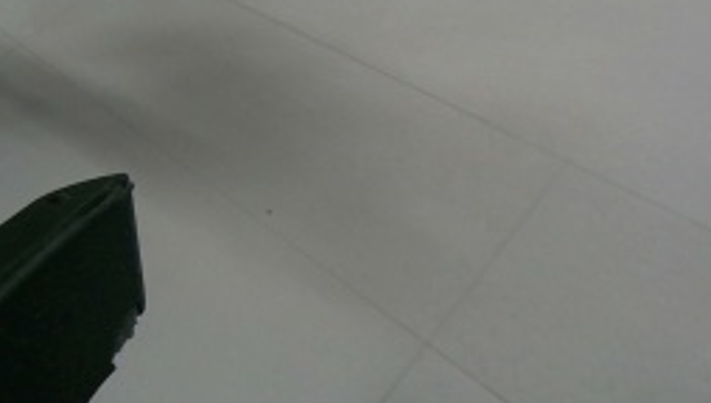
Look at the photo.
- Tell me how far into the scene the surface at (x=65, y=365) sits, measured from the camera. I need it in meters.
- 0.072 metres
- Determine the additional camera distance of the surface at (x=51, y=127) over the surface at (x=603, y=317). I need it in meters.
- 0.111 metres
- Looking at this photo, what's the depth of the surface at (x=502, y=141) (meters)?
- 0.252 metres
